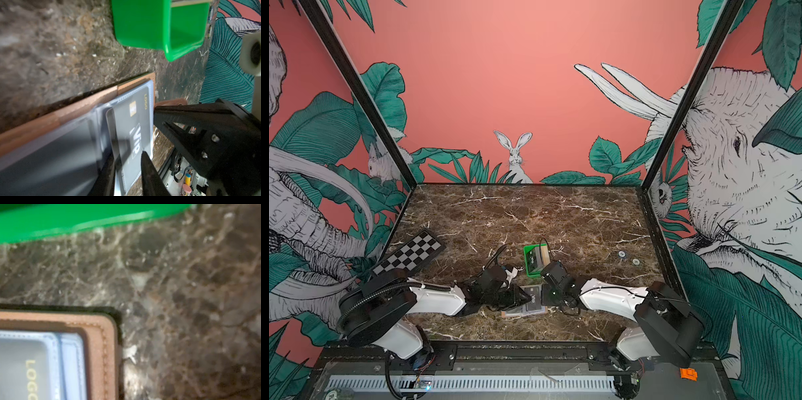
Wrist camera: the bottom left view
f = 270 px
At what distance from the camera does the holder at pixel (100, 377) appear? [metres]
Roughly 0.088 metres from the viewpoint.
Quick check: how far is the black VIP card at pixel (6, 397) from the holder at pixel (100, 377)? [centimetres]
Somewhere around 3.7 centimetres.
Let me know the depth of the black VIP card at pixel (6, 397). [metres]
Looks like 0.094 metres.
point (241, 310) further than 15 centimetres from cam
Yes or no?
No.
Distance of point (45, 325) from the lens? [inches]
About 3.7 inches from the camera.
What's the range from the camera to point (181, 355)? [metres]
0.085 metres, roughly.
